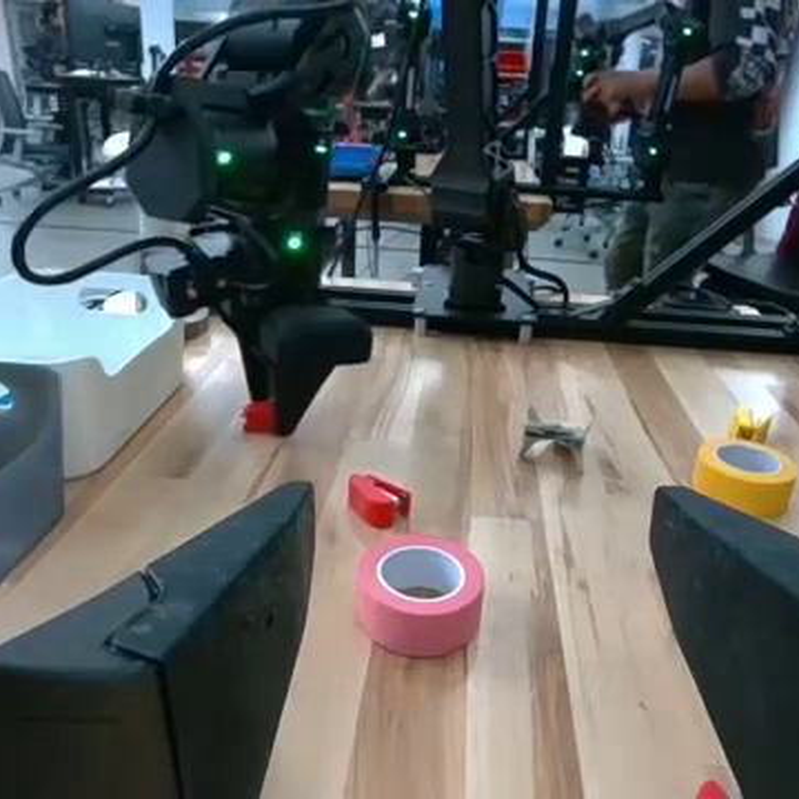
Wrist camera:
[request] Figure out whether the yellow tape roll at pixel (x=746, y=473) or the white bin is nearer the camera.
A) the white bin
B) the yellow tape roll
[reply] B
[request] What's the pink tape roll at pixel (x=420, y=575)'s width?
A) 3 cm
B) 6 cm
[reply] B
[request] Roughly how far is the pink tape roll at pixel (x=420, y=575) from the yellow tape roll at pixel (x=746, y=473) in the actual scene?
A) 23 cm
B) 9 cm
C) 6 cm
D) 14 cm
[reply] A
